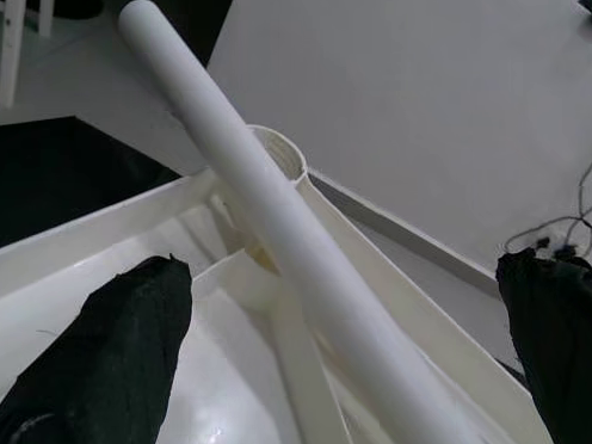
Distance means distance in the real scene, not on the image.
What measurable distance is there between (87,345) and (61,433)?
13mm

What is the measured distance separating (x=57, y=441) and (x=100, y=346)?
0.042 ft

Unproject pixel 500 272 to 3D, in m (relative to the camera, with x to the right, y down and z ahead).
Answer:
(0.045, 0.011, 0.106)

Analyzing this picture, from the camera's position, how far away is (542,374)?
8.6cm

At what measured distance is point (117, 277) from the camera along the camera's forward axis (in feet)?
0.297

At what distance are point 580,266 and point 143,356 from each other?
0.080 m

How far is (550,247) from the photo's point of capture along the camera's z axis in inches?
49.25

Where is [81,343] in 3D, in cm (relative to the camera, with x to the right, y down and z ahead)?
(-3.0, 1.7, 6.9)

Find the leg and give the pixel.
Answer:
(303, 259)

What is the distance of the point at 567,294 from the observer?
79mm

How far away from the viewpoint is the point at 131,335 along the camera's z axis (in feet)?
0.245

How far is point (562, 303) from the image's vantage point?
0.080 m

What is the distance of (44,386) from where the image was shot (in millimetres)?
62

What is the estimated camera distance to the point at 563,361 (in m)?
0.079
